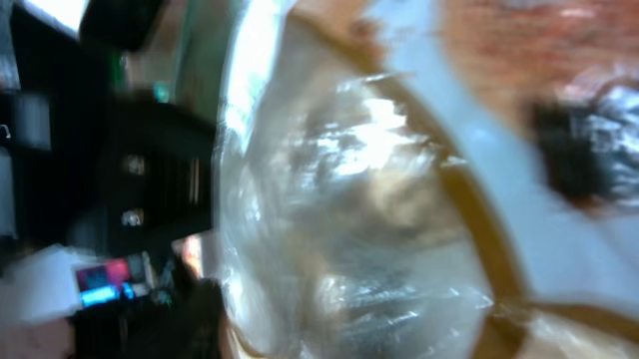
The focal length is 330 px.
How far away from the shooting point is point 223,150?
14.0 centimetres

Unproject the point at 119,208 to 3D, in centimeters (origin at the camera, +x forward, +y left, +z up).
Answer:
(12.7, 7.8, -1.2)

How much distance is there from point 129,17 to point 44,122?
2.45 inches

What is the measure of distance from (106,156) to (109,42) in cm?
5.0

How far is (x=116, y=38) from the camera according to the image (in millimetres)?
137

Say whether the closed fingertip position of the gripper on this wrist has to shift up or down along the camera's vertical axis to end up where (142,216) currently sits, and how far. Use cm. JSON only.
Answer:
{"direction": "up", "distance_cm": 1.9}

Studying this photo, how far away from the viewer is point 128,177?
0.128 metres

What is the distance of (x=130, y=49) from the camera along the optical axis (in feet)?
0.476

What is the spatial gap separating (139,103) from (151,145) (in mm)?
17

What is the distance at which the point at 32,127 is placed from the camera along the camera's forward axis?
10.2 centimetres

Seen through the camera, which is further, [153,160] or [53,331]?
[53,331]

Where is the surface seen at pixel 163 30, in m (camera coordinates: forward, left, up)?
(0.246, 0.118, 0.113)

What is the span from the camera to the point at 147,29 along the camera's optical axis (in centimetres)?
14.9

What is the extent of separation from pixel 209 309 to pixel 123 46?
127mm

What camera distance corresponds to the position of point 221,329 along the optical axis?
0.081 metres

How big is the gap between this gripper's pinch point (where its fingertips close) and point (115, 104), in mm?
101

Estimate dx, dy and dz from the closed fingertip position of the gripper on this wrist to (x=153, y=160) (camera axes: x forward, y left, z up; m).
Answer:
(0.036, 0.066, 0.042)

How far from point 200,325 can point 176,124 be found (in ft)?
0.292

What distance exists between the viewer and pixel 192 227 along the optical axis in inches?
5.45

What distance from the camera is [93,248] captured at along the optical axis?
0.127 metres

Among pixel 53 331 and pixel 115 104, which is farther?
pixel 53 331

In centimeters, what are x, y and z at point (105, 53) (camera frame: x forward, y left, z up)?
(13.4, 8.8, 5.2)
